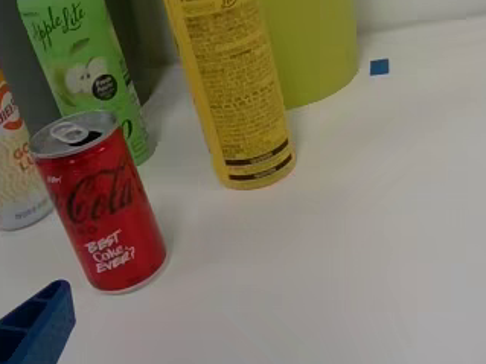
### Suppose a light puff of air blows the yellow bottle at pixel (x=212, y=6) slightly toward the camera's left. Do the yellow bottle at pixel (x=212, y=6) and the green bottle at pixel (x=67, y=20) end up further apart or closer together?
closer together

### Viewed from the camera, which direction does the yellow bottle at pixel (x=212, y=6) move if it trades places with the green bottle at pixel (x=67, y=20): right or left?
left

